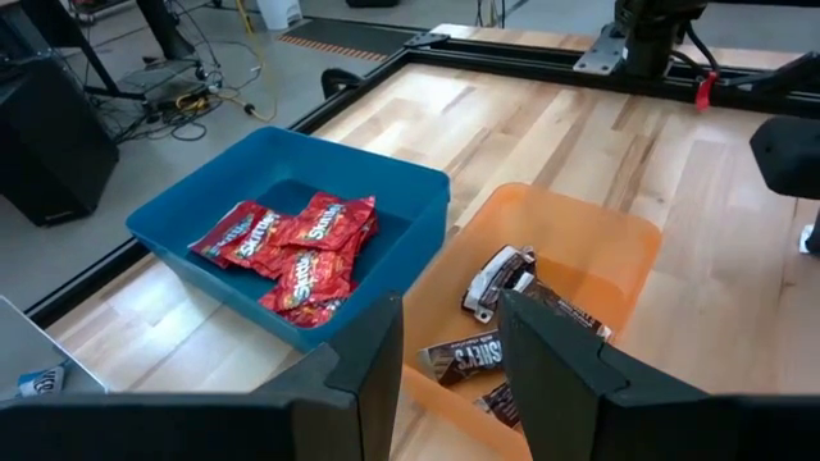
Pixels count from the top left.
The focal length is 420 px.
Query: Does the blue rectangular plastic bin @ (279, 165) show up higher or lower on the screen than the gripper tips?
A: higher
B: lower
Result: A
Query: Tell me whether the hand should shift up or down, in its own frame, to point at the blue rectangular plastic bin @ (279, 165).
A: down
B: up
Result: A
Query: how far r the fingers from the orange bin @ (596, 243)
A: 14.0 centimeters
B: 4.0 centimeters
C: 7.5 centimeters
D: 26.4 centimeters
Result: D
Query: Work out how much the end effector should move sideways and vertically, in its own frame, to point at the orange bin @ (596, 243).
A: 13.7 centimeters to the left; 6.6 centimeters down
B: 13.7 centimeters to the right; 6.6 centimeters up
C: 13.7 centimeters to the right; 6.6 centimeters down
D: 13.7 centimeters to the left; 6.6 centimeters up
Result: C
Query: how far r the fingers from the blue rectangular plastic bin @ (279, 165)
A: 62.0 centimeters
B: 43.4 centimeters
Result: B
